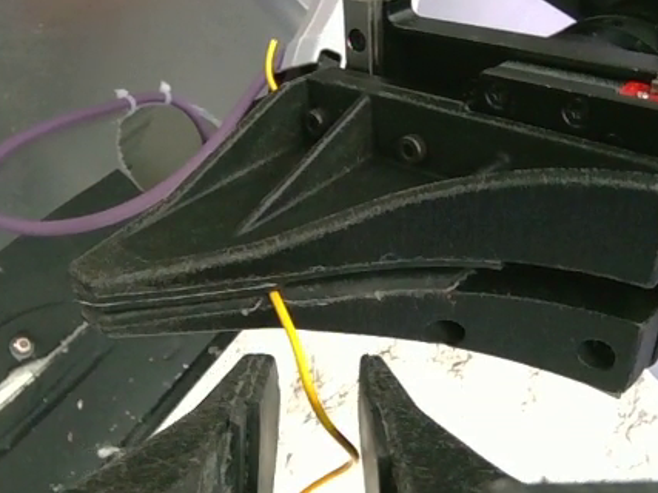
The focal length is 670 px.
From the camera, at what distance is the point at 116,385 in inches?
14.82

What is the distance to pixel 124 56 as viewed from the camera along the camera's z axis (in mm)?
499

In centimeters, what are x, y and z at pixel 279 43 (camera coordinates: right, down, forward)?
(-4.4, -18.1, 60.9)

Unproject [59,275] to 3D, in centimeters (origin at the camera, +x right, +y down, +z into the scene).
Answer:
(-15.6, 1.7, 38.8)

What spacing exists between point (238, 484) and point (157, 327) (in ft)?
0.212

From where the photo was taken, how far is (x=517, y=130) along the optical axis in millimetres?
138

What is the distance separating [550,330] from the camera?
0.462 feet

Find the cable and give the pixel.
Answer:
(307, 375)

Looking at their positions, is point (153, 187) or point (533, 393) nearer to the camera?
point (153, 187)

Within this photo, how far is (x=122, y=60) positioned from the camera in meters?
0.497

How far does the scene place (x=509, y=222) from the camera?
13.0 centimetres

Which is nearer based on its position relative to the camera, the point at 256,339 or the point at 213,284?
the point at 213,284

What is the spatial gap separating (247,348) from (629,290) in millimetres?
327

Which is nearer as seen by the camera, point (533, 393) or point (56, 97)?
point (56, 97)

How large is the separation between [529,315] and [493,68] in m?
0.054

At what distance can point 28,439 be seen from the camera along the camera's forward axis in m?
0.338

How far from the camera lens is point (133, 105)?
0.478 metres

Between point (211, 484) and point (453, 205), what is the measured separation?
2.95 inches
